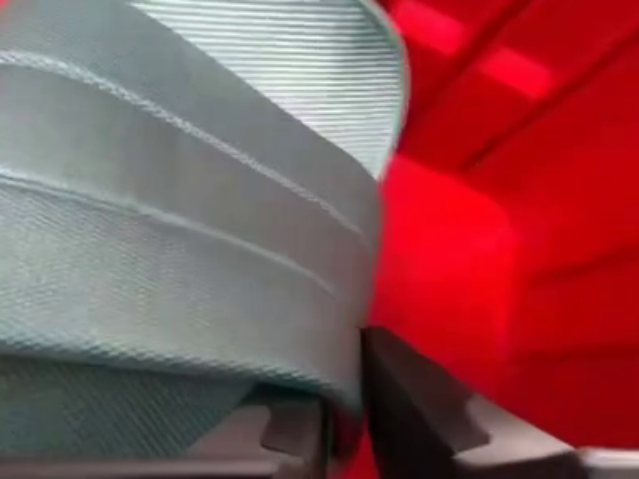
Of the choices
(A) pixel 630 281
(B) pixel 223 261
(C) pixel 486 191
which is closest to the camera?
(B) pixel 223 261

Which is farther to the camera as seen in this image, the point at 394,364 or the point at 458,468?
the point at 394,364

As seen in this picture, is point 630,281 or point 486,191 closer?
point 630,281

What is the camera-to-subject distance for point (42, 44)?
0.083m

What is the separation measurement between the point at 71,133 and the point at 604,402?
138 millimetres

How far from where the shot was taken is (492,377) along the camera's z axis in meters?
0.172

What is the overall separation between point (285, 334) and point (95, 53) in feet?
0.182

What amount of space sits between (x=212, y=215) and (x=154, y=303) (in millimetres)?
18

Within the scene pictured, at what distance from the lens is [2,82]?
78 mm

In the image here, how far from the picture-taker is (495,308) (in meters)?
0.180

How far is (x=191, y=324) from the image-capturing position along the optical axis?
7.2 cm

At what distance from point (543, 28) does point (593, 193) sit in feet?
0.181

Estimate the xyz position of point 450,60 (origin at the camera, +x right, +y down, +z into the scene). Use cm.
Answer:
(3.4, -4.6, 13.8)

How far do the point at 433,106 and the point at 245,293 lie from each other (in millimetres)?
100

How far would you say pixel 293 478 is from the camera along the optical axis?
0.037 meters

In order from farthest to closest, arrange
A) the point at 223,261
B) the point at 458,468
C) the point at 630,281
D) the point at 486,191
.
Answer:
the point at 486,191 > the point at 630,281 > the point at 223,261 > the point at 458,468

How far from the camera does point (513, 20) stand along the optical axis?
0.124m

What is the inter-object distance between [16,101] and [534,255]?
156 millimetres

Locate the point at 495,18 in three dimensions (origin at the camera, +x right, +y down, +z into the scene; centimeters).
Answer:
(4.1, -5.2, 12.5)

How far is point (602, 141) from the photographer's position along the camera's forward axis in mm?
149

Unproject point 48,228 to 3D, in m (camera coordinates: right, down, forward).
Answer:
(-0.037, -0.001, 0.070)

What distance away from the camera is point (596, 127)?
0.147m

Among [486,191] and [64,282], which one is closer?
[64,282]
